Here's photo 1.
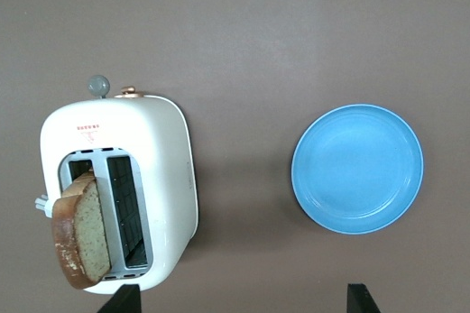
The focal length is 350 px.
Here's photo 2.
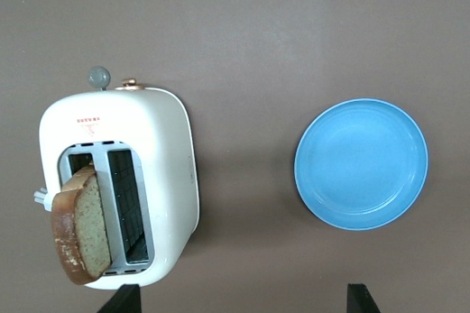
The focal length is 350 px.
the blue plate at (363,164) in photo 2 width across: 19.8 centimetres
